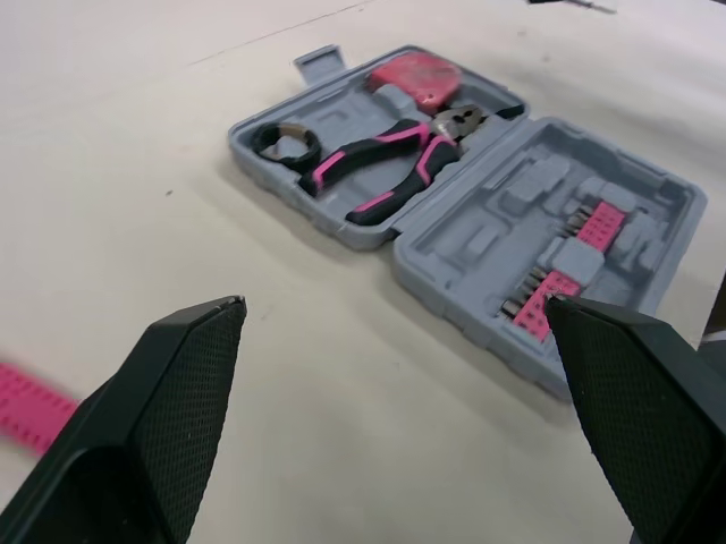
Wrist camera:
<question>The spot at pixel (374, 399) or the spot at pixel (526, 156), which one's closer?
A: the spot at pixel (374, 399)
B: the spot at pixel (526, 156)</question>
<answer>A</answer>
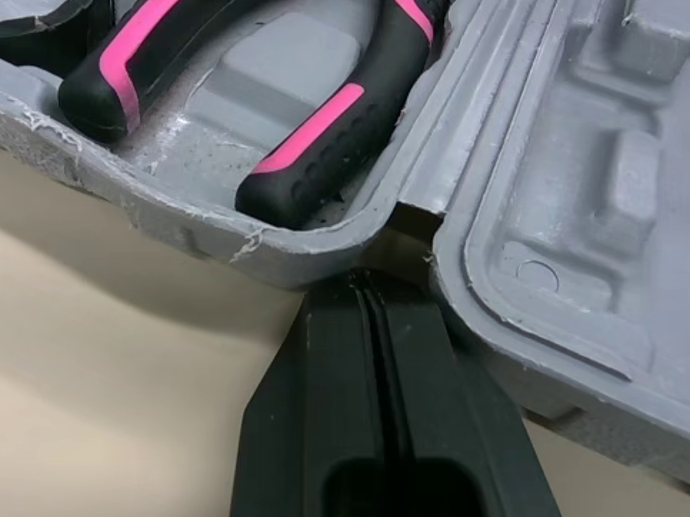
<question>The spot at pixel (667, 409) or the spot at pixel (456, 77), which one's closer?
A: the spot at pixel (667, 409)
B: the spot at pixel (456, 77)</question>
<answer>A</answer>
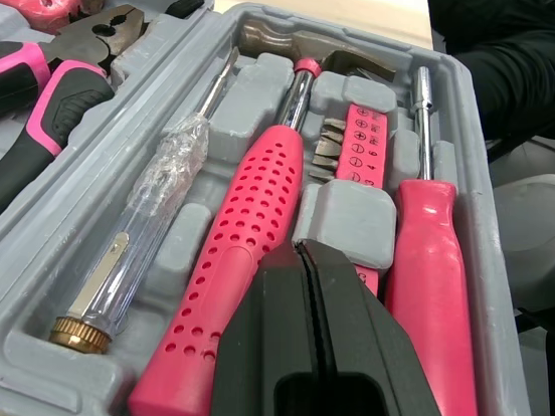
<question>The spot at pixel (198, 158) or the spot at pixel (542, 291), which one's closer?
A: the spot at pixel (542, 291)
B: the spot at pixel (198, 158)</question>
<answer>B</answer>
